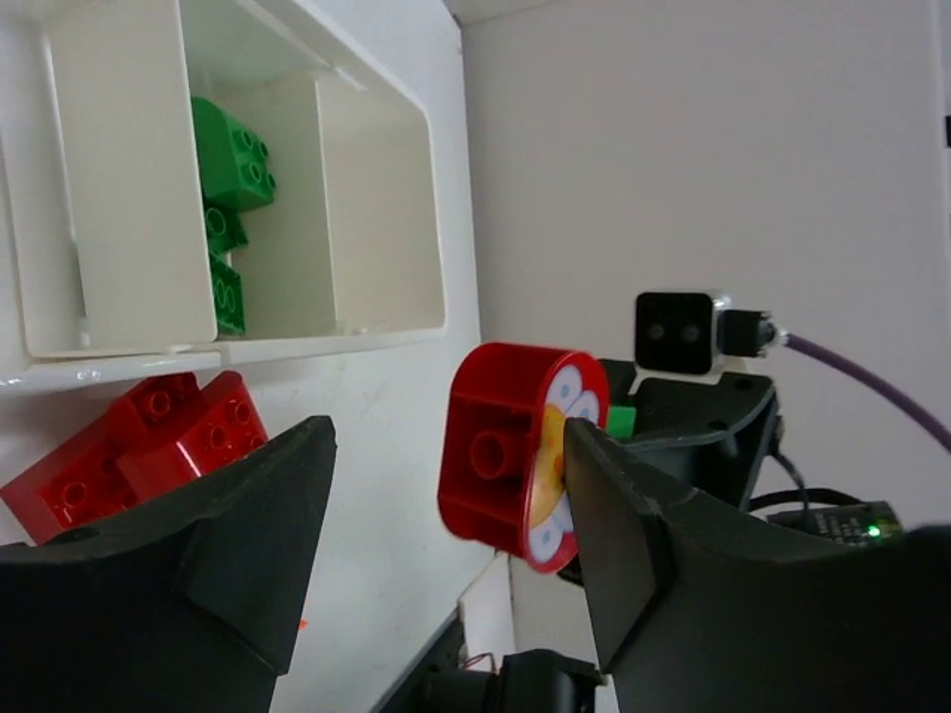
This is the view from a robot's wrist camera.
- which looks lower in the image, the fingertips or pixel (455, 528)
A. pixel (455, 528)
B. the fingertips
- A.
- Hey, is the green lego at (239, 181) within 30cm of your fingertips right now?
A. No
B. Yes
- B.
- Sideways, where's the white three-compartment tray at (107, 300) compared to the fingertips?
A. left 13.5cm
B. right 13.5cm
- A.
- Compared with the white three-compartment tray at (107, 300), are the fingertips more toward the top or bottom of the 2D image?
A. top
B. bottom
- B.
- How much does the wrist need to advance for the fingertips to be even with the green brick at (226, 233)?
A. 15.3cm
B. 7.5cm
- A.
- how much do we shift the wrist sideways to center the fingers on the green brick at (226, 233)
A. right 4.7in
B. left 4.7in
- B.
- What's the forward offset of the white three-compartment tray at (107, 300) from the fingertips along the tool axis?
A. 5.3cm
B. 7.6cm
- B.
